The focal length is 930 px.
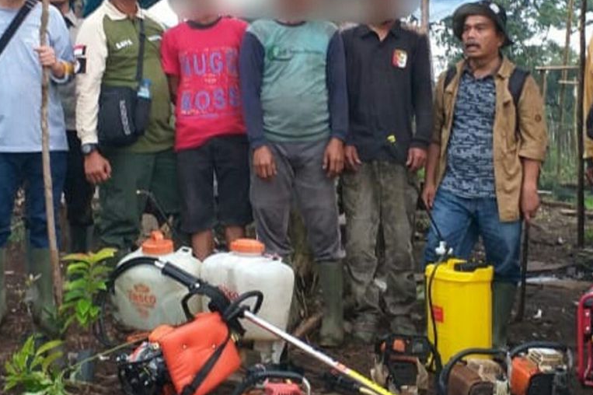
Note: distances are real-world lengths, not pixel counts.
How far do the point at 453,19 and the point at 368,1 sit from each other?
21.1 inches

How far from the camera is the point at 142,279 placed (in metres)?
4.42

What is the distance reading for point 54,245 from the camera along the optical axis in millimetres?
4509

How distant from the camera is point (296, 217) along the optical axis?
5.44 m

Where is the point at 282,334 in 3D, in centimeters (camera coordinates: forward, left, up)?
(379, 6, -56)

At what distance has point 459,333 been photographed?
4.32 metres

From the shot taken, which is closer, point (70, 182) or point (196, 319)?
point (196, 319)

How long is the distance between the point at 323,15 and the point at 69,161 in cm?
170

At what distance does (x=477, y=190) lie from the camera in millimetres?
4754

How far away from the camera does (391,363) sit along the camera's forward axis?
414 cm

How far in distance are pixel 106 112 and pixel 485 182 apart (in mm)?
2015

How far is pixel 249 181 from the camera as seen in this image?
5032mm

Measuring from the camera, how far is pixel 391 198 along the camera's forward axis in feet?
16.4

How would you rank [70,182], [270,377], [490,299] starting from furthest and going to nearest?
[70,182]
[490,299]
[270,377]

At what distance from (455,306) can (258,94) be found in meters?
1.48

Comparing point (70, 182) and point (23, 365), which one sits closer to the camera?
point (23, 365)

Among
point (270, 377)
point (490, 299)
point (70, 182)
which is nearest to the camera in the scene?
point (270, 377)

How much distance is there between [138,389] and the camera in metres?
3.98

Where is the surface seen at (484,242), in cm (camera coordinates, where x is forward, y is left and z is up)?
(485, -98, -24)

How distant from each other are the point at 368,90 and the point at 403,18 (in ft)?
1.70

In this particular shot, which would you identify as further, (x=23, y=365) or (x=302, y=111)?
(x=302, y=111)

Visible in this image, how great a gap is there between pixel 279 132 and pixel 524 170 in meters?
1.27

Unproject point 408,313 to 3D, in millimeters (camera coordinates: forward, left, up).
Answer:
(5070, -610, -632)
